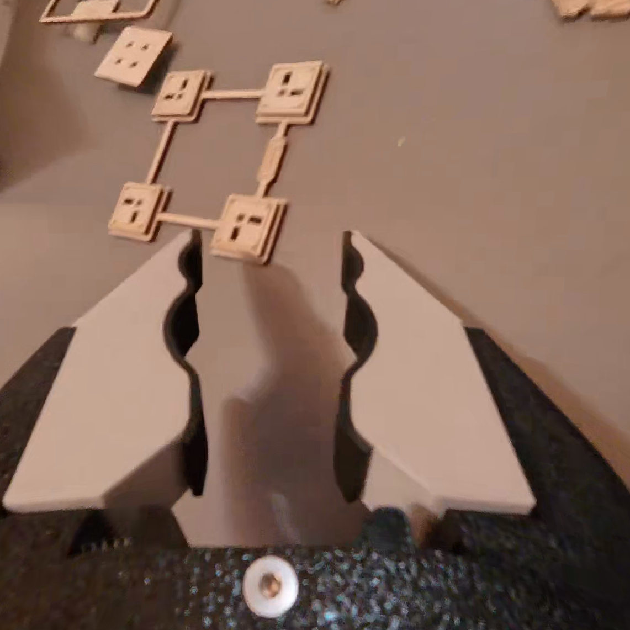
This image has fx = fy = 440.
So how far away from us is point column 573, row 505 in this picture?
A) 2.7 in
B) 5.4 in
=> A
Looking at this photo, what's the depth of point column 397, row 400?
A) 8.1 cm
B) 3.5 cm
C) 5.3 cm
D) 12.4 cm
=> A
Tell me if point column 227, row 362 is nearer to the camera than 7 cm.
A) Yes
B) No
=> B
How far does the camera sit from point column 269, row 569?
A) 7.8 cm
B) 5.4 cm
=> B
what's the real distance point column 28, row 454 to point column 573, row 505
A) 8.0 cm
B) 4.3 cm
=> A
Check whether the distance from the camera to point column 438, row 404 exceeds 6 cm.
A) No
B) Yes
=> B
